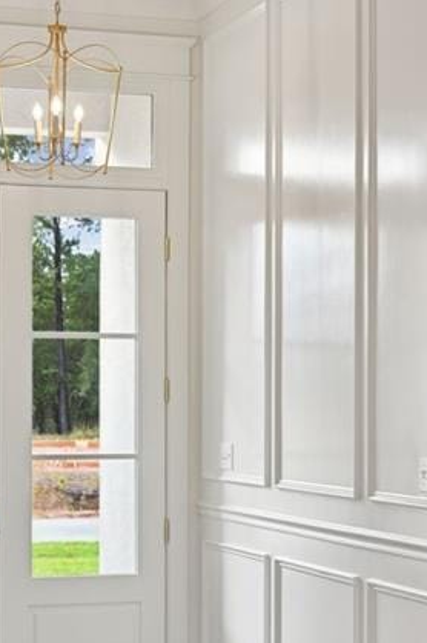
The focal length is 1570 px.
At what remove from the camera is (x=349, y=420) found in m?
5.09

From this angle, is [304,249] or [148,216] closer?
[304,249]

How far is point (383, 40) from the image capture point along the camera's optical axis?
494 cm

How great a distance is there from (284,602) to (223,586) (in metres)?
0.65

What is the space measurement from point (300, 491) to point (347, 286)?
0.79 metres

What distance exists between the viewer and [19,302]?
6.36 metres

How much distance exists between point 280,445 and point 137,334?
1072mm

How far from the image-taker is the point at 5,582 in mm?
6300

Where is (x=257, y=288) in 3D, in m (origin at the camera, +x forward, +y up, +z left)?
(5.91, 0.12, -0.16)

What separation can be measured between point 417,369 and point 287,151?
1291 mm

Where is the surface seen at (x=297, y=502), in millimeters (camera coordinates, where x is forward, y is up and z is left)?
(5516, -636, -295)

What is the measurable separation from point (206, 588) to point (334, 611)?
1328 mm

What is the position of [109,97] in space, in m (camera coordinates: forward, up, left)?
(6.58, 0.93, 0.43)

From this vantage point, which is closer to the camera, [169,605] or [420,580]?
[420,580]

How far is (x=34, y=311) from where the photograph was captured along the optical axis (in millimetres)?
6391

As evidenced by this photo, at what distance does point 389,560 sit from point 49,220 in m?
2.33

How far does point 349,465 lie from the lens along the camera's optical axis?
16.7 ft

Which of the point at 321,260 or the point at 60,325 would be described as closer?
the point at 321,260

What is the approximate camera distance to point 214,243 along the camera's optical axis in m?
6.43

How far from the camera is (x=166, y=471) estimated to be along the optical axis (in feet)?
21.4

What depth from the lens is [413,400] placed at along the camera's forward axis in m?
4.68

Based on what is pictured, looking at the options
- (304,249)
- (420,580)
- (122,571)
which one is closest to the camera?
(420,580)

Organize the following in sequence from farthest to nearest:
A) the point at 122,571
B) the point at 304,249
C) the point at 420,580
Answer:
the point at 122,571
the point at 304,249
the point at 420,580
